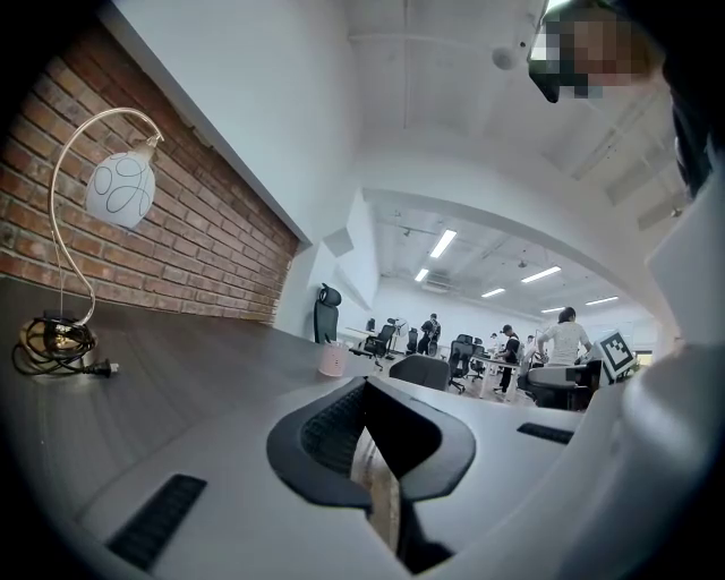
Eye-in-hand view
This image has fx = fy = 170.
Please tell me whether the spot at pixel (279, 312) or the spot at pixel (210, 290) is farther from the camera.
the spot at pixel (279, 312)
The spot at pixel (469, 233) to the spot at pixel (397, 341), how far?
approximately 3.59 metres
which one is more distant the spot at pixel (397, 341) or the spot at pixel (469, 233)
the spot at pixel (397, 341)
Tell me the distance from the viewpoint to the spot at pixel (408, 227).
approximately 3.62 metres
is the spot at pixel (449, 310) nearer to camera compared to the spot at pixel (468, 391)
no
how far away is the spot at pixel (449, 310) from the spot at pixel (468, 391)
approximately 2.44 metres
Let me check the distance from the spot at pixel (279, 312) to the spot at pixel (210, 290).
approximately 0.61 metres
